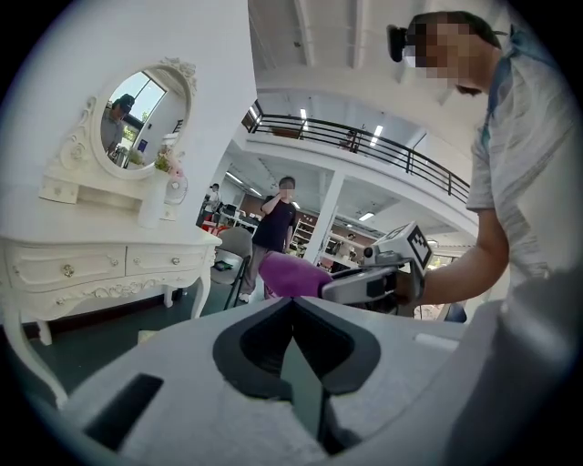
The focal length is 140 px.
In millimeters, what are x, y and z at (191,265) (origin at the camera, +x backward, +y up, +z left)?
(-569, -167, 477)

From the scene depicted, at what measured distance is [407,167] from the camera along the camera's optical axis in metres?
2.352

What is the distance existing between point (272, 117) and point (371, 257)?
440.4 cm

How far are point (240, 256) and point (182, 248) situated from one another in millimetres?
794

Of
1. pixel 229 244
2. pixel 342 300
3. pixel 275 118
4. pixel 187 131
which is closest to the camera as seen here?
pixel 342 300

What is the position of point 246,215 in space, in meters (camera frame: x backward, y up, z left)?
(-5.607, 0.651, 1.874)

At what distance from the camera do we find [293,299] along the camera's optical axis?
0.333ft

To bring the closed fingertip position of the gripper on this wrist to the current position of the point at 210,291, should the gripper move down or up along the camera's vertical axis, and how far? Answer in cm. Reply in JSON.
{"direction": "down", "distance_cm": 61.5}

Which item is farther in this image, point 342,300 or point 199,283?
point 199,283

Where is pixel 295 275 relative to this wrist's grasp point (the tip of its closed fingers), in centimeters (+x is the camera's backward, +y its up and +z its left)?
(-3.5, 0.5, 0.3)

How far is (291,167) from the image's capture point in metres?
3.628

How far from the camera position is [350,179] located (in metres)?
2.611

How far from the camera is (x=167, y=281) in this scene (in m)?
0.458

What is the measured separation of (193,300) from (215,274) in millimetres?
518

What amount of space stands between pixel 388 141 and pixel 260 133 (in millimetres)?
3223

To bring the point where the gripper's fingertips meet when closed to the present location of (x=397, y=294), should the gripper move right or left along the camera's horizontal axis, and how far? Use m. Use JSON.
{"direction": "right", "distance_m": 0.137}

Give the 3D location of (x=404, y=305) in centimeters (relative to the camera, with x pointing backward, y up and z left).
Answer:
(-14.1, -10.1, -15.1)

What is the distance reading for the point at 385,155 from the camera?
258.7 cm

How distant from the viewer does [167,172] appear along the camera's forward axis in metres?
0.412

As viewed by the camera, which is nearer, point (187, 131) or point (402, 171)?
point (187, 131)

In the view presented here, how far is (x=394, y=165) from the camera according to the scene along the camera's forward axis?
249.6cm

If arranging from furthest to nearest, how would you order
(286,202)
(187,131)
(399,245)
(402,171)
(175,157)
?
(402,171), (286,202), (187,131), (175,157), (399,245)

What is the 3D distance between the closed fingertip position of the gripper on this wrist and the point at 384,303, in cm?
14.5

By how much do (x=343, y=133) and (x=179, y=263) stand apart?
3.765m

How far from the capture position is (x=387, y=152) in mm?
2589

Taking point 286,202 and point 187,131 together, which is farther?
point 286,202

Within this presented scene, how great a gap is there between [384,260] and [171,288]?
51.23 inches
